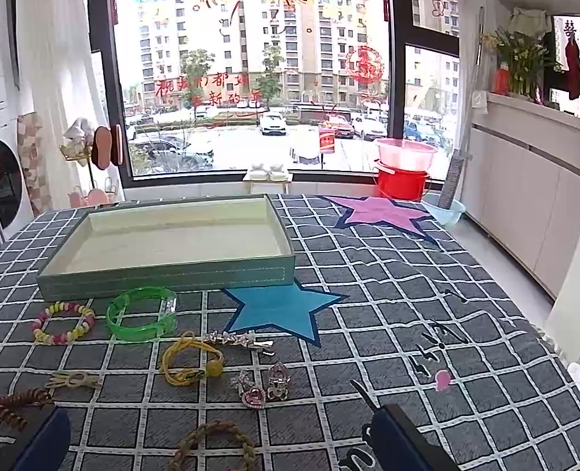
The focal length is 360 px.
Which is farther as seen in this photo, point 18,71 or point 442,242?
point 18,71

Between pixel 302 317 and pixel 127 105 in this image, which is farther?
pixel 127 105

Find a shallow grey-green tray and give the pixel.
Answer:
[170,254]

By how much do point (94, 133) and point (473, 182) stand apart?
89.17 inches

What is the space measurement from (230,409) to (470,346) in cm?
23.3

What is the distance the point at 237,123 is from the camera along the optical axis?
2142mm

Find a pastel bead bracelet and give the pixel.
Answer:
(63, 321)

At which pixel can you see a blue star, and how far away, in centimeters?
(280, 309), 34.3 centimeters

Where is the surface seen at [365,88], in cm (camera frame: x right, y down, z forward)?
(50.1, -93.5, 209.0)

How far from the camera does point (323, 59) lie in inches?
78.96

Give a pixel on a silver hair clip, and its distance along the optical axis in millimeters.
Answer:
(240, 342), 285 millimeters

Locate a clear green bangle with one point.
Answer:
(142, 313)

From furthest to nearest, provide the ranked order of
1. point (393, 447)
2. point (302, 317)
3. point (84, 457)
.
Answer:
point (302, 317), point (84, 457), point (393, 447)

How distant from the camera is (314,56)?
1.996 meters

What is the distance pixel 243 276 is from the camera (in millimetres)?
367

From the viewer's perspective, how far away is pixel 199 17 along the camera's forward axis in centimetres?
183.0

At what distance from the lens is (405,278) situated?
40.9 cm

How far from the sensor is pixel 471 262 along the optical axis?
469mm

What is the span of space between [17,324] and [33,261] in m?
0.161

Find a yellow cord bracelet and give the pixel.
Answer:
(190, 360)

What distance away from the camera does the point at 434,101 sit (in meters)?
2.103

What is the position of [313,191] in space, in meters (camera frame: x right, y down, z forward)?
(0.154, -0.279, 2.246)

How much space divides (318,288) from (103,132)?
1729 mm
